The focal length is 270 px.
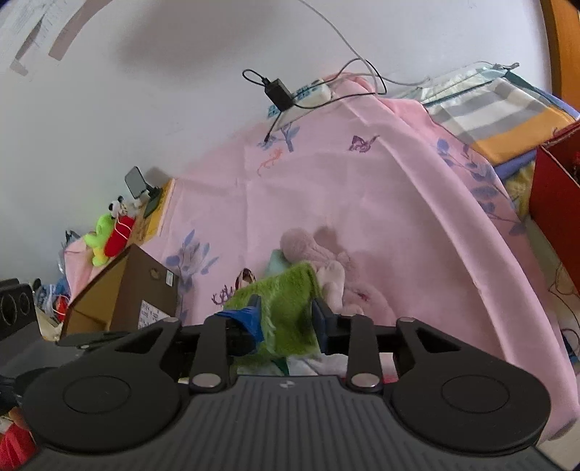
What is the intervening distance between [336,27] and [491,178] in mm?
502

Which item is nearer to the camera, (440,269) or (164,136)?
(440,269)

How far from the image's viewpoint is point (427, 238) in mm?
249

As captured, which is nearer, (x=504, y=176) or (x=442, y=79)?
(x=504, y=176)

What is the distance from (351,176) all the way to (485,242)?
0.203 m

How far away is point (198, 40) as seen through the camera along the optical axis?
497mm

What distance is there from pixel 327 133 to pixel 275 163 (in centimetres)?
11.2

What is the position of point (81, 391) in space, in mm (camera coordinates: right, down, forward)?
(-53, 39, 45)

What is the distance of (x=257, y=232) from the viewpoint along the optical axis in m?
0.404

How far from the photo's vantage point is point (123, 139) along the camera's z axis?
64.8 cm

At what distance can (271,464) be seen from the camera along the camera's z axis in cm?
3.7

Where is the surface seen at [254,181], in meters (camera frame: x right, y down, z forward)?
(-0.065, -0.105, 0.494)

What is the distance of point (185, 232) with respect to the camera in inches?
21.19

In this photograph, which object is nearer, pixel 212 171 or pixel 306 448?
pixel 306 448

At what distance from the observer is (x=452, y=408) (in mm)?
46

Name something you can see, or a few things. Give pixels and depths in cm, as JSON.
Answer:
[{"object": "cardboard box", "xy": [123, 290], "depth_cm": 31.6}, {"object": "smooth pink printed sheet", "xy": [362, 188], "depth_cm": 33.6}, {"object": "shaggy green cloth", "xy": [286, 300], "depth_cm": 16.6}]

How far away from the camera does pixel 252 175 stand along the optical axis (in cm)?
51.0

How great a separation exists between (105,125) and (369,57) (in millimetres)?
757
